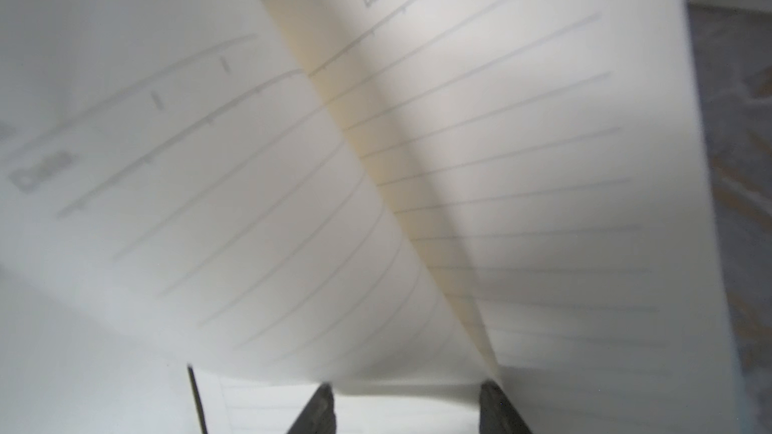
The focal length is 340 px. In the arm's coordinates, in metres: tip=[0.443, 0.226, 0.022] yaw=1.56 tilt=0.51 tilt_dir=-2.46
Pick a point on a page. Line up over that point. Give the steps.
Page: at (490, 42)
Where the gripper would land: (421, 389)
Gap right in the image ≈ 0.020 m
Gap up in the image ≈ 0.086 m
Image right, in the arm's axes = (cos(yaw), sin(yaw)) = (cos(1.56), sin(1.56)) = (0.011, 1.000)
Image up, in the arm's axes = (-sin(yaw), cos(yaw)) = (-1.000, 0.011)
Move = gap right · image right + gap up · image up = 0.020 · (0.011, 1.000) + 0.086 · (-1.000, 0.011) = (-0.086, 0.021) m
New position = tip + move = (0.443, 0.226) + (-0.086, 0.021) = (0.357, 0.247) m
Distance to move = √((-0.086)² + 0.021²) = 0.089 m
Lined up to begin with (within 0.02 m)? 0.089 ≥ 0.02, so no
